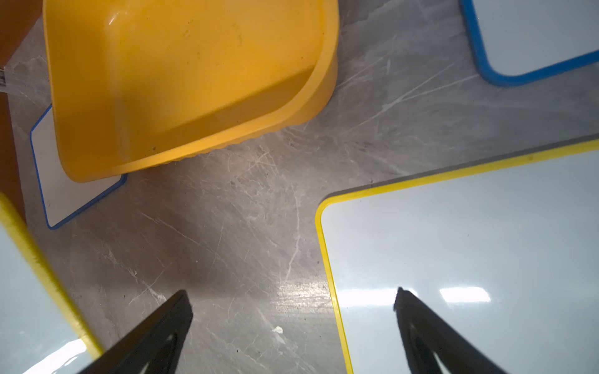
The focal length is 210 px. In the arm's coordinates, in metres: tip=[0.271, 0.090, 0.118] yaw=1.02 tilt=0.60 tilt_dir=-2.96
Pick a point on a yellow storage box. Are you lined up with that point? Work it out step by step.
Yellow storage box: at (175, 78)
Going straight down, the gripper lands at: (343, 238)
Gap right in the picture ~ -0.210 m
Gap up in the picture ~ 0.168 m
Picture right, in the arm's axes = (cos(yaw), sin(yaw)) = (cos(1.02), sin(1.02)) = (0.523, 0.852)
Picture up, in the arm's axes = (-sin(yaw), cos(yaw)) = (-0.852, 0.523)
Move = gap right * picture right + gap up * picture up = -0.210 * (0.523, 0.852) + 0.168 * (-0.852, 0.523) = (-0.253, -0.091) m
Target = tip + move = (0.271, 0.090) + (-0.253, -0.091) = (0.018, -0.001) m
Length of the move = sqrt((-0.253)**2 + (-0.091)**2) = 0.269 m
Lined up (within 0.02 m)? 0.269 >= 0.02, so no
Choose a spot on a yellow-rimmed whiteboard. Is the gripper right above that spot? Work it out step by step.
Yellow-rimmed whiteboard: at (483, 237)
Going straight down, the gripper lands at: (343, 238)
Gap right in the picture ~ 0.101 m
Gap up in the picture ~ 0.013 m
Picture right, in the arm's axes = (cos(yaw), sin(yaw)) = (cos(1.02), sin(1.02)) = (0.523, 0.852)
Picture up, in the arm's axes = (-sin(yaw), cos(yaw)) = (-0.852, 0.523)
Move = gap right * picture right + gap up * picture up = 0.101 * (0.523, 0.852) + 0.013 * (-0.852, 0.523) = (0.042, 0.093) m
Target = tip + move = (0.271, 0.090) + (0.042, 0.093) = (0.313, 0.183) m
Length of the move = sqrt(0.042**2 + 0.093**2) = 0.102 m
Lined up (within 0.02 m)? 0.102 >= 0.02, so no
